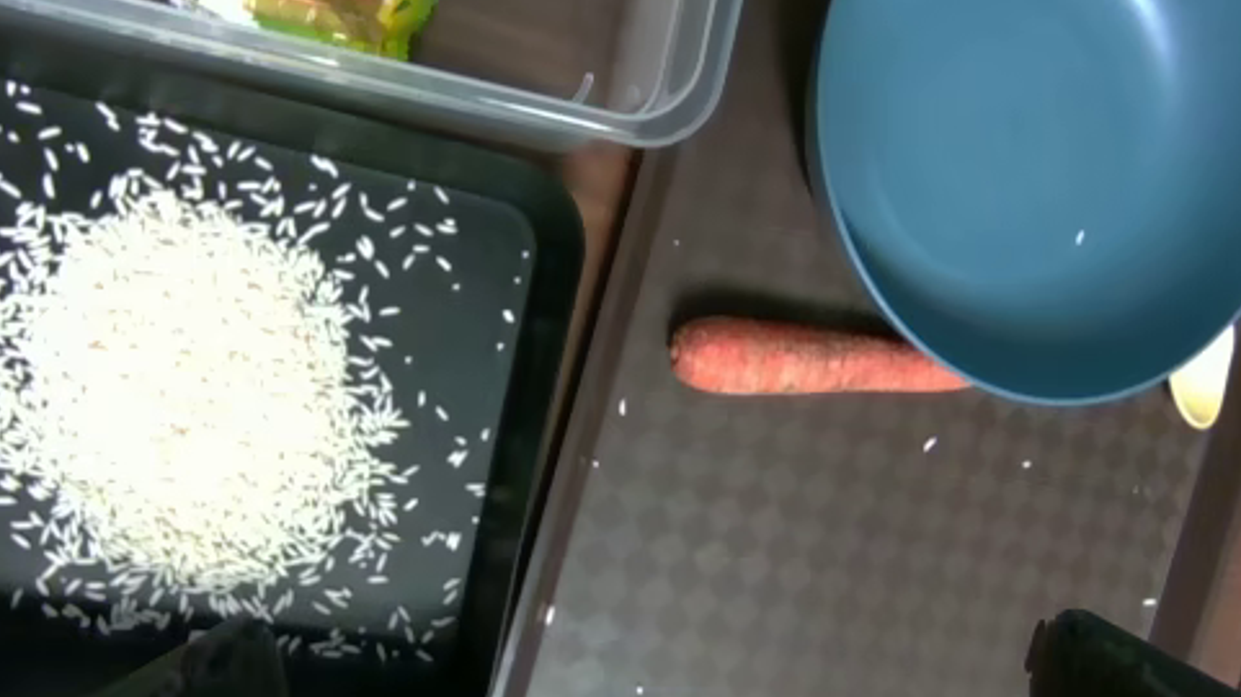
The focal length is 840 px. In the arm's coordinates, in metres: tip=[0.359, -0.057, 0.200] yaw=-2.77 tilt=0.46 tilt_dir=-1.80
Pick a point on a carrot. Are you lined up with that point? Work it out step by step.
Carrot: pixel (739, 357)
Spot straight below the gripper: (487, 411)
Error right in the picture ≈ 0.082 m
Error up in the picture ≈ 0.021 m
Picture right, in the arm's axes = (cos(yaw), sin(yaw)) = (cos(-2.77), sin(-2.77)) = (-0.932, -0.363)
Picture up, in the arm's axes = (-sin(yaw), cos(yaw)) = (0.363, -0.932)
Move = error right · picture right + error up · picture up = 0.082 · (-0.932, -0.363) + 0.021 · (0.363, -0.932) = (-0.069, -0.049) m
Target = tip + move = (0.359, -0.057) + (-0.069, -0.049) = (0.290, -0.106) m
Distance to move = √((-0.069)² + (-0.049)²) = 0.085 m
Lined up (within 0.02 m)? 0.085 ≥ 0.02, so no
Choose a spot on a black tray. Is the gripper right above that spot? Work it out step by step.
Black tray: pixel (1, 669)
Spot straight below the gripper: (487, 411)
Error right in the picture ≈ -0.148 m
Error up in the picture ≈ -0.074 m
Picture right, in the arm's axes = (cos(yaw), sin(yaw)) = (cos(-2.77), sin(-2.77)) = (-0.932, -0.363)
Picture up, in the arm's axes = (-sin(yaw), cos(yaw)) = (0.363, -0.932)
Move = error right · picture right + error up · picture up = -0.148 · (-0.932, -0.363) + (-0.074) · (0.363, -0.932) = (0.111, 0.123) m
Target = tip + move = (0.359, -0.057) + (0.111, 0.123) = (0.470, 0.066) m
Distance to move = √(0.111² + 0.123²) = 0.166 m
Lined up (within 0.02 m)? 0.166 ≥ 0.02, so no
